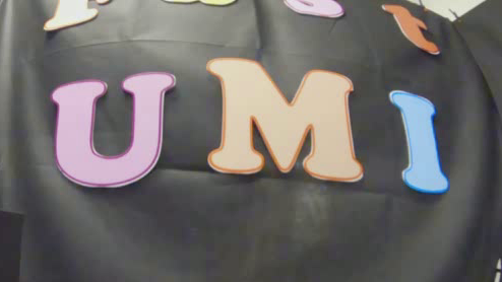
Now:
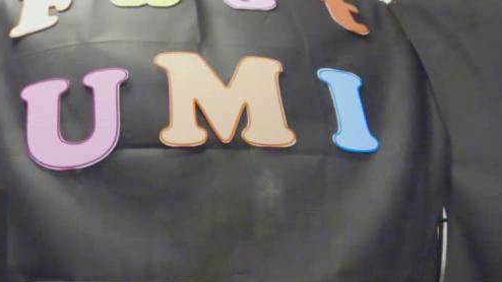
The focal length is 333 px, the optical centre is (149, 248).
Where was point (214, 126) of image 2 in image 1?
[273, 151]
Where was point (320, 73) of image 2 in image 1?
[392, 96]
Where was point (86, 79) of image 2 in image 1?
[127, 83]
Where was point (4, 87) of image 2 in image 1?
[35, 86]
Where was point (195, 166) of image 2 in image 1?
[244, 197]
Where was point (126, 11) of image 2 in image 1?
[175, 8]
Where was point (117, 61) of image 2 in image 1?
[163, 64]
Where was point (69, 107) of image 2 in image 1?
[105, 114]
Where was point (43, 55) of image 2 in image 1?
[80, 51]
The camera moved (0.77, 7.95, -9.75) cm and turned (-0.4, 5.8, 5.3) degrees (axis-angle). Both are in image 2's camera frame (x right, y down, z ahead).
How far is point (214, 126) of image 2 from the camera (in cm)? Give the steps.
Match in image 1: (273, 151)
Lens distortion: too large to triangulate
Depth by eye ~ 70.9 cm
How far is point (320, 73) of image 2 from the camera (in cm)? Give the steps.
Match in image 1: (392, 96)
Lens distortion: too large to triangulate
Depth by eye ~ 67.0 cm
